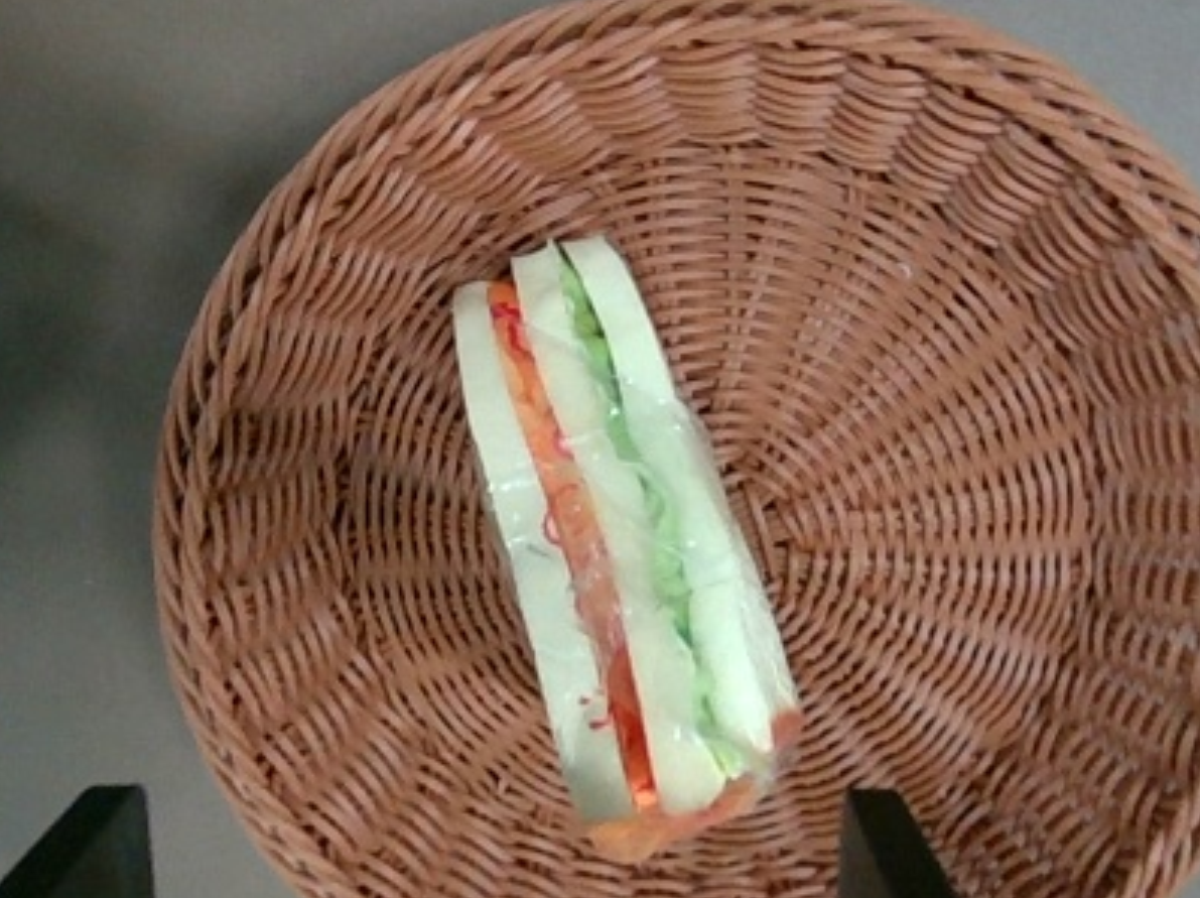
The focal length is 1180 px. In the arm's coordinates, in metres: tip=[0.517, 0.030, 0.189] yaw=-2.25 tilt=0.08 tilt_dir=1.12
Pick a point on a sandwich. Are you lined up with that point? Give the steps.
Sandwich: at (627, 579)
Where the gripper would land: (564, 596)
Offset right in the image: about 0.013 m
Offset up in the image: about 0.004 m
Image right, in the arm's axes = (cos(yaw), sin(yaw)) = (cos(-2.25), sin(-2.25)) = (-0.628, -0.778)
Image up, in the arm's axes = (-sin(yaw), cos(yaw)) = (0.778, -0.628)
Move = offset right * image right + offset up * image up = 0.013 * (-0.628, -0.778) + 0.004 * (0.778, -0.628) = (-0.005, -0.013) m
Target = tip + move = (0.517, 0.030) + (-0.005, -0.013) = (0.512, 0.017) m
Length of the move = sqrt((-0.005)^2 + (-0.013)^2) = 0.014 m
Lined up (within 0.02 m)? 0.014 < 0.02, so yes
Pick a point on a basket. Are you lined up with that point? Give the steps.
Basket: at (1038, 445)
Where the gripper would land: (564, 596)
Offset right in the image: about 0.123 m
Offset up in the image: about 0.017 m
Image right, in the arm's axes = (cos(yaw), sin(yaw)) = (cos(-2.25), sin(-2.25)) = (-0.628, -0.778)
Image up, in the arm's axes = (-sin(yaw), cos(yaw)) = (0.778, -0.628)
Move = offset right * image right + offset up * image up = 0.123 * (-0.628, -0.778) + 0.017 * (0.778, -0.628) = (-0.064, -0.106) m
Target = tip + move = (0.517, 0.030) + (-0.064, -0.106) = (0.453, -0.076) m
Length of the move = sqrt((-0.064)^2 + (-0.106)^2) = 0.124 m
Lined up (within 0.02 m)? 0.124 >= 0.02, so no
